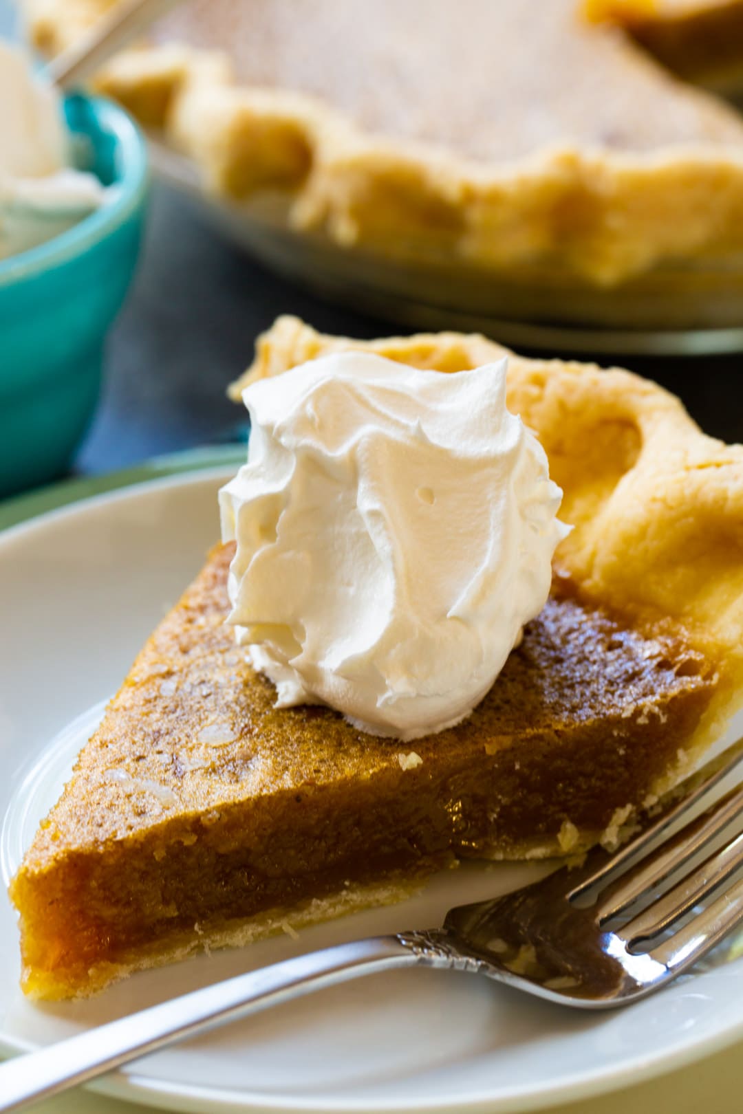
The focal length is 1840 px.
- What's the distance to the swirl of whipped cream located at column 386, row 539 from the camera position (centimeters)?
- Approx. 25.1 centimeters
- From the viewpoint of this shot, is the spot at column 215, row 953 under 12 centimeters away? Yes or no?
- No
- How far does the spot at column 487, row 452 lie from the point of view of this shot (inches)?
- Approx. 10.2 inches
